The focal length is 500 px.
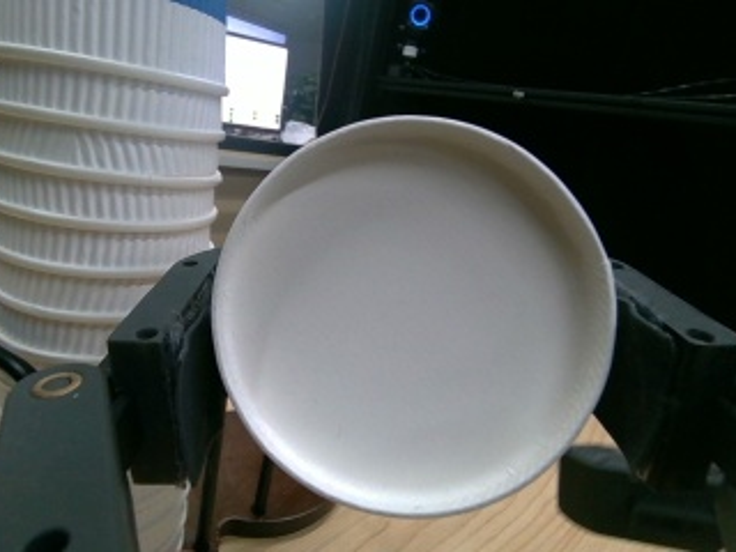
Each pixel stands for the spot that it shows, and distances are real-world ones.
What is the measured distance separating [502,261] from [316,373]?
1.53 inches

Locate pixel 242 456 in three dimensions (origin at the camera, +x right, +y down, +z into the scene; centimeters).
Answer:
(-7.9, 11.3, 30.9)

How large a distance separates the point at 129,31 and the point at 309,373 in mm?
116

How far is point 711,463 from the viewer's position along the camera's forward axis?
79mm

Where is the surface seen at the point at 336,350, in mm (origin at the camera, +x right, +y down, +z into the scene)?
(-6, 13, 90)

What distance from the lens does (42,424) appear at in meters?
0.061

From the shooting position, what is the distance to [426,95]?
4.780ft

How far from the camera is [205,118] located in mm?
168

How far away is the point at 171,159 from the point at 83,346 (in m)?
0.068

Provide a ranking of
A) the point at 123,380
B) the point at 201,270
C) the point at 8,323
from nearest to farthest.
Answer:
the point at 123,380, the point at 201,270, the point at 8,323

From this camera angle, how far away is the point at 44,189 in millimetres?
148

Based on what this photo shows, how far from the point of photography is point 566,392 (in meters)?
0.086

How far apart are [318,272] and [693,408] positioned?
0.062 metres

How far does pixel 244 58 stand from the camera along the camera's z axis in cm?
202.7

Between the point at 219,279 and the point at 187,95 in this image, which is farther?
the point at 187,95

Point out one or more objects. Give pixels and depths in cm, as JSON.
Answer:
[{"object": "cup", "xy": [415, 311], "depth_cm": 9.0}]

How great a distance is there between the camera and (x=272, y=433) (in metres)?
0.084
